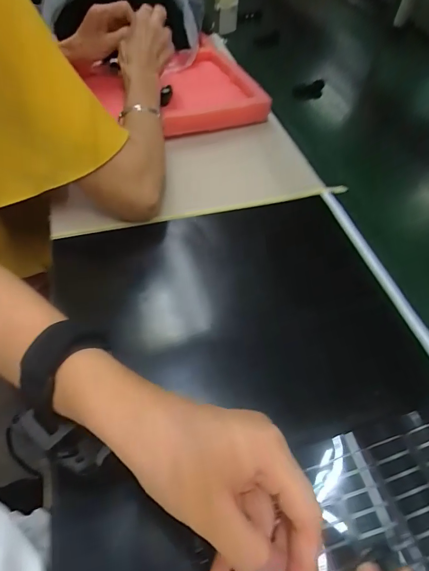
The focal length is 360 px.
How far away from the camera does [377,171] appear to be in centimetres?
130.4

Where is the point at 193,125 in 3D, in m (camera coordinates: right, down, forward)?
(-0.033, -0.251, 0.563)

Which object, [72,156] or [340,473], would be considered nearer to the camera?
[340,473]

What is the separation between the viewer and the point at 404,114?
112.8 cm

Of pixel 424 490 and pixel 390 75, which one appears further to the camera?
pixel 390 75

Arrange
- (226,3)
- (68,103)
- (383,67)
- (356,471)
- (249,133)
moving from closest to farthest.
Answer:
1. (356,471)
2. (68,103)
3. (249,133)
4. (226,3)
5. (383,67)

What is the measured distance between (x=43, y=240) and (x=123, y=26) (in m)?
0.371

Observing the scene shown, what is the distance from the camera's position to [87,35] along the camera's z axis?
1.844ft

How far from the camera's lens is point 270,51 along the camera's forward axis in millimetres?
875

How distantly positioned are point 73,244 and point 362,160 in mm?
1143

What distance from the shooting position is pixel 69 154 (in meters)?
0.379

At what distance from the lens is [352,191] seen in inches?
54.03

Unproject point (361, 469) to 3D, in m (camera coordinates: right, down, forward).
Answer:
(0.116, 0.145, 0.284)

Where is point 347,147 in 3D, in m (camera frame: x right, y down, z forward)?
(0.450, -0.465, 1.213)

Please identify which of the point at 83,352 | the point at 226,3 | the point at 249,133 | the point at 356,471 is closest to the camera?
the point at 83,352

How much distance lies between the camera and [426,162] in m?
1.258

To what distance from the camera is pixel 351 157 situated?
1.255 m

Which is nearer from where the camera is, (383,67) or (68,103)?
(68,103)

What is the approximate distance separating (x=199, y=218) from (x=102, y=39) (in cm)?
36.6

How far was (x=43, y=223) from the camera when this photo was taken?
51.9 centimetres

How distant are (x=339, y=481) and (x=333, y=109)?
1381 mm

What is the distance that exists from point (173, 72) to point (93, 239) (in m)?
0.402

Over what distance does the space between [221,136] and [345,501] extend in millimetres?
532
